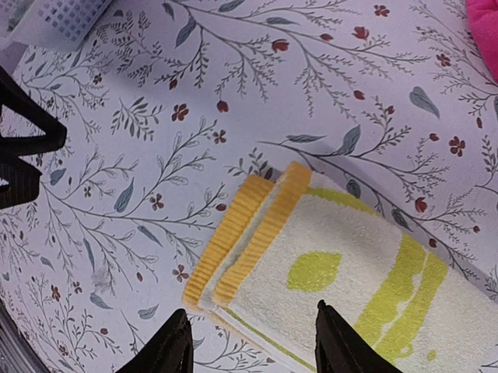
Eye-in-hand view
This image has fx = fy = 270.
How far ahead of your fingertips is the towel @ 296,242, counting only the way the gripper faces? Measure in centimetres. Number only. Answer: 7.2
Is the gripper to the left of the towel @ 296,242 in the image? Return a boolean. Answer: true
